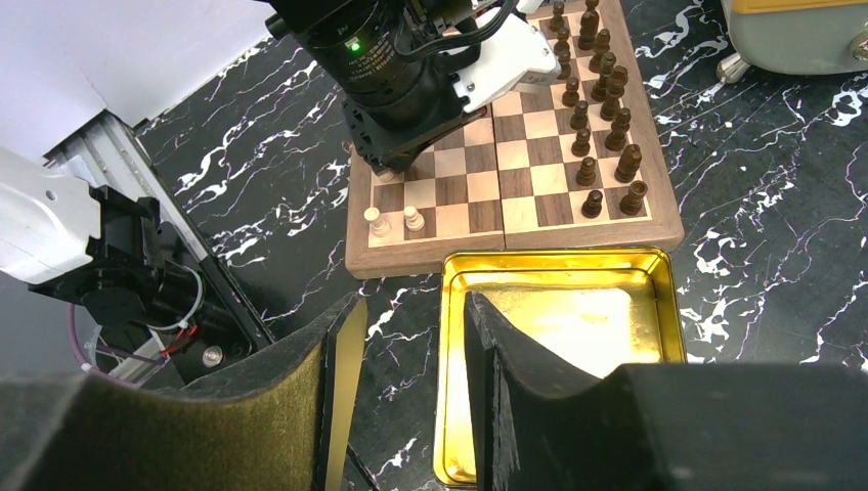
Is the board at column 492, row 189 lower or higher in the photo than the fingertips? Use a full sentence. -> The board at column 492, row 189 is higher in the photo.
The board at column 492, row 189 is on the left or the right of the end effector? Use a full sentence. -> With respect to the fingers, the board is located on the right.
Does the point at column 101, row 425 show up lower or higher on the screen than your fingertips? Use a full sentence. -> In the camera image, the point at column 101, row 425 appears lower than the fingertips.
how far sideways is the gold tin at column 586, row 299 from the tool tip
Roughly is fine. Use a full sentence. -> With respect to the gripper tips, the lateral displacement of the gold tin at column 586, row 299 is 0.13m right.
